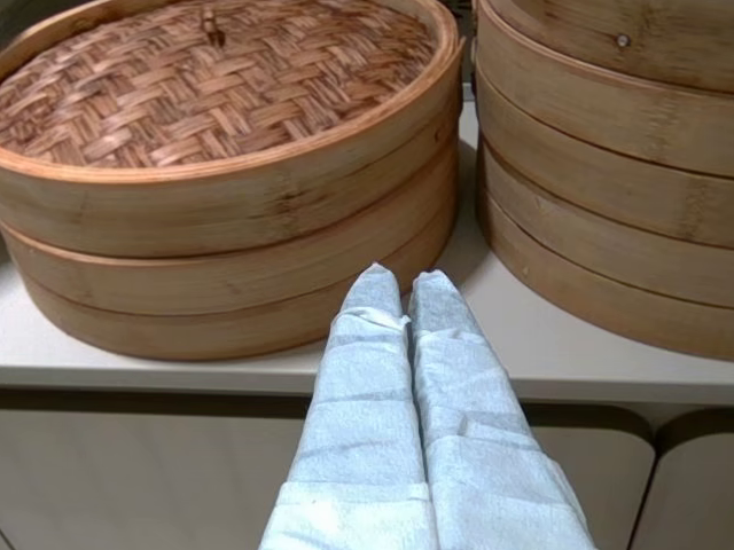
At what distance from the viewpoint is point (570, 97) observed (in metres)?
0.321

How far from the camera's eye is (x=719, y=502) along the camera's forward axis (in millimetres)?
393

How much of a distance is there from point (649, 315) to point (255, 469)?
0.231 metres

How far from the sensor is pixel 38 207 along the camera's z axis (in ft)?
1.127

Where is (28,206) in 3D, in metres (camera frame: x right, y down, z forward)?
(-0.160, -0.032, 0.348)

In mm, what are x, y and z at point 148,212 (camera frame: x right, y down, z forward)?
(-97, -27, 329)

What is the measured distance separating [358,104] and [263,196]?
0.244ft

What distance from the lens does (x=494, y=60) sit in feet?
1.182

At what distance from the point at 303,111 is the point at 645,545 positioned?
313 millimetres

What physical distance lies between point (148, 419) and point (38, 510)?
145mm

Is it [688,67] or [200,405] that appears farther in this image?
[200,405]

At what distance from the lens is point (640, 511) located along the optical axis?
40.9 cm

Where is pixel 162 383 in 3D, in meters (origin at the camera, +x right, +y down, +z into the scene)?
(-0.109, 0.058, 0.389)

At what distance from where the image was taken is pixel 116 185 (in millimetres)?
322

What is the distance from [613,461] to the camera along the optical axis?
0.386 m

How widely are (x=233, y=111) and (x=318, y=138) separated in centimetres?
5.6

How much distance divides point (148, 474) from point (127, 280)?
0.493ft

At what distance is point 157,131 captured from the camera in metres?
0.357

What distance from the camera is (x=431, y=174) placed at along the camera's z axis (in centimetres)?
38.5

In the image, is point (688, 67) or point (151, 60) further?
point (151, 60)
